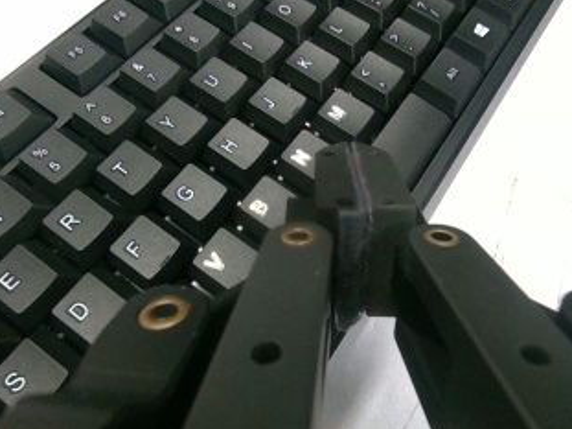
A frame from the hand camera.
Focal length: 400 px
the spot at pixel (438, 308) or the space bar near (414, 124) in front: spot at pixel (438, 308)
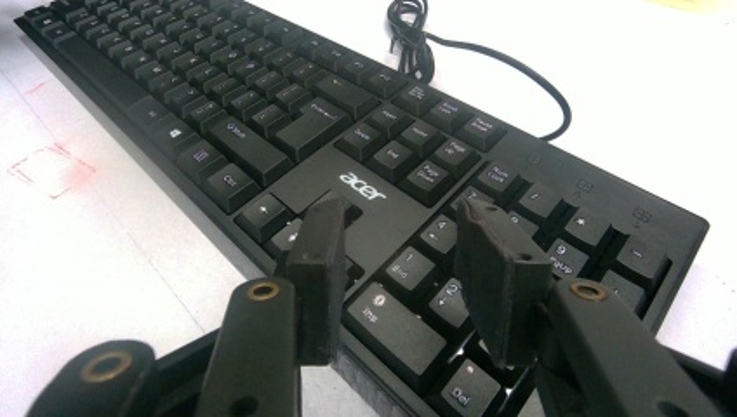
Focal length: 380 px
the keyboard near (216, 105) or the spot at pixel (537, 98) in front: keyboard near (216, 105)
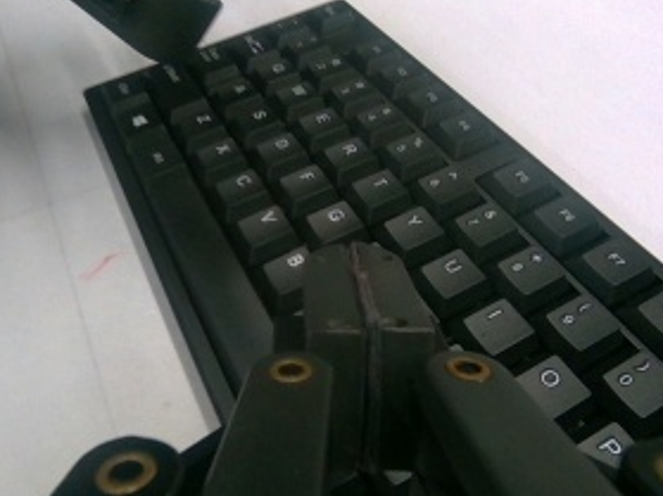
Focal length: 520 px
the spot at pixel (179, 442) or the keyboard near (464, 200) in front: spot at pixel (179, 442)
